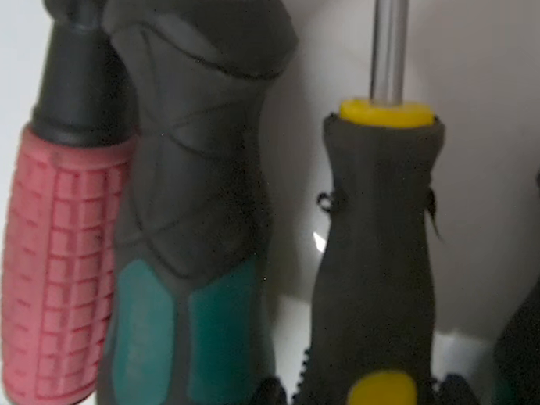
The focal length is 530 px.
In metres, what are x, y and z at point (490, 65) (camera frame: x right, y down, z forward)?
(0.038, -0.022, 0.083)

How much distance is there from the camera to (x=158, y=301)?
0.300 ft

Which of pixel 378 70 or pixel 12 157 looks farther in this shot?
pixel 12 157

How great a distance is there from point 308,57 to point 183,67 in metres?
0.026

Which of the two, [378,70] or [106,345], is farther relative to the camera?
[106,345]

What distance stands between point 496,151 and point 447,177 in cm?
1.0

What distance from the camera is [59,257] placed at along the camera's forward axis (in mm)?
104

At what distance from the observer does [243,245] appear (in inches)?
3.44

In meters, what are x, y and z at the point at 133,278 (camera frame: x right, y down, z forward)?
(-0.021, 0.010, 0.092)

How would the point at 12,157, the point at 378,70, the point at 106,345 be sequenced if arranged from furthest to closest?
the point at 12,157 > the point at 106,345 > the point at 378,70

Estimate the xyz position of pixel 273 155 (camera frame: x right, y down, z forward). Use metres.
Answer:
(0.001, -0.009, 0.103)

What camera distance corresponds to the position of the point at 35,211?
102 millimetres

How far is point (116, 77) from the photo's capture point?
9.4cm

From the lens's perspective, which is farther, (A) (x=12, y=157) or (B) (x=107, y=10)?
(A) (x=12, y=157)

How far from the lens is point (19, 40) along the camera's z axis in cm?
11.1

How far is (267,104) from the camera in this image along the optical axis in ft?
0.325

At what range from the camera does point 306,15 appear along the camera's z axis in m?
0.089

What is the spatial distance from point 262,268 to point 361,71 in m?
0.036

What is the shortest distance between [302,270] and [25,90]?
0.217 feet

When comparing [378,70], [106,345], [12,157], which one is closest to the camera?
[378,70]

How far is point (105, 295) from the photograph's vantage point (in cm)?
11.0
